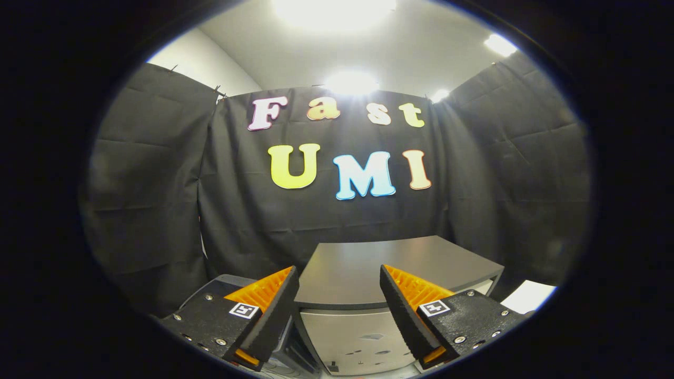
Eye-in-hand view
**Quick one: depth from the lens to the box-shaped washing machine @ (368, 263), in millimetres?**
Estimated at 332 mm.

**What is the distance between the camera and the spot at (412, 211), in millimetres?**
I'd say 979 mm.

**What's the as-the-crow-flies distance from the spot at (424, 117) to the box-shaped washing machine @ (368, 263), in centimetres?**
It's about 125.3 cm.

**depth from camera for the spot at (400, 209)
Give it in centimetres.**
Looks like 98.2 cm.

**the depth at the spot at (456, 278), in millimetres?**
Roughly 201 mm.

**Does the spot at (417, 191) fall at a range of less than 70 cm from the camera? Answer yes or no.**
no

